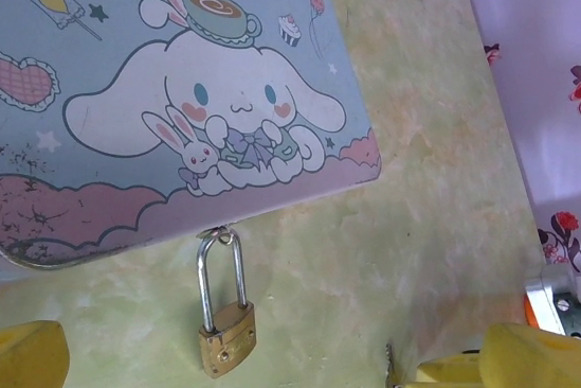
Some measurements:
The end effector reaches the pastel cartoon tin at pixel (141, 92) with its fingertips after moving 0.042 meters to the left, 0.035 meters up and 0.059 meters forward.
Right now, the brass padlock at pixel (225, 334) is 0.102 meters from the gripper tips.
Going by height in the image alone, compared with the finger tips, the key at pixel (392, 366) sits lower.
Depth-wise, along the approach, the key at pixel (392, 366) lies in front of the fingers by 0.128 meters.
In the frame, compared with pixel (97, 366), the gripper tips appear higher.
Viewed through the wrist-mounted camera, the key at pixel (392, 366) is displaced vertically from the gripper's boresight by 0.182 meters down.
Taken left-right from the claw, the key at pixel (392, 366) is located 0.085 meters to the right.
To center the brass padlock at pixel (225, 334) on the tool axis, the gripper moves 0.021 meters to the left and 0.077 meters down.
